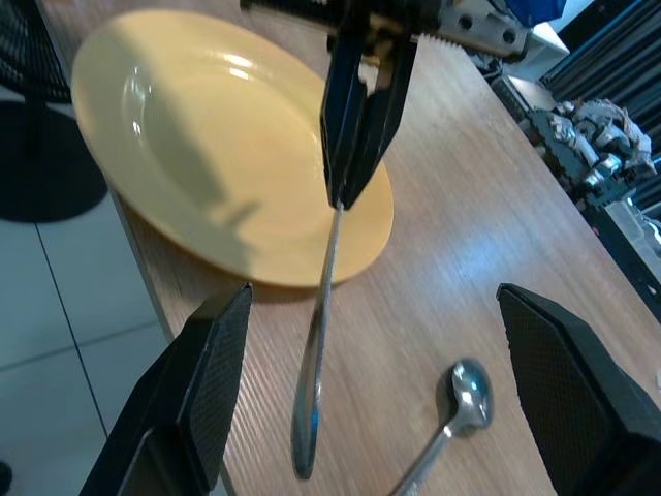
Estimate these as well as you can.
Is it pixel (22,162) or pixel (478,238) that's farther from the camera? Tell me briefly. Pixel (22,162), it's more distant.
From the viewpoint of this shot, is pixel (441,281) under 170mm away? No
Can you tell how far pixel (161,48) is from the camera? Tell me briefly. 260mm, roughly.
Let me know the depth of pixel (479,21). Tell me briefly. Maybe 152mm.
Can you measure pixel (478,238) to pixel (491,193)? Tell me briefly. It comes to 88mm.
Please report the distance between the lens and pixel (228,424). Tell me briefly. Estimated at 84mm.
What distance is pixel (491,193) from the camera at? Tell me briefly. Close to 445mm.
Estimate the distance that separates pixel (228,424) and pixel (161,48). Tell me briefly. ~252mm
